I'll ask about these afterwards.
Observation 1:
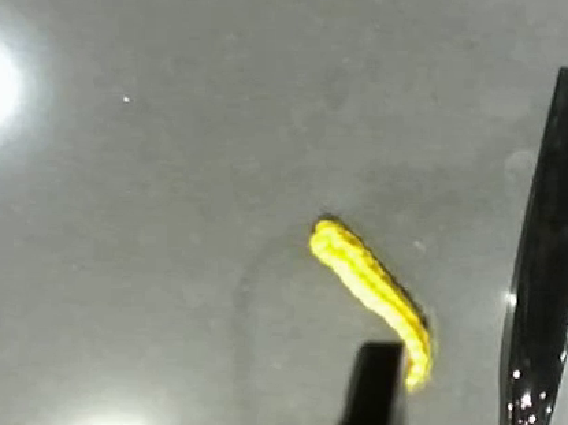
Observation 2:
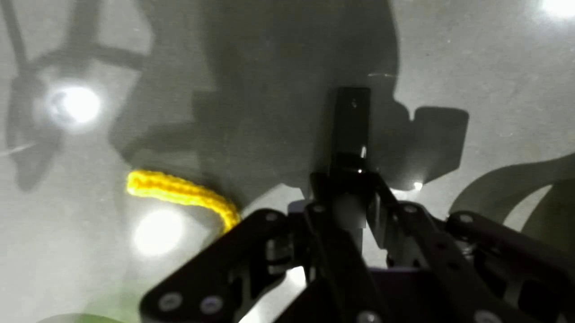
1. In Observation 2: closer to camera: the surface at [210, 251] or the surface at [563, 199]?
The surface at [210, 251]
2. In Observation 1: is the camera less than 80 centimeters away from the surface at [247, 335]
Yes
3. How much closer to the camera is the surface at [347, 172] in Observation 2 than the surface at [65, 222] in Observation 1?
23.9 centimeters
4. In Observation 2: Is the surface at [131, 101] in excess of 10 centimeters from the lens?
Yes
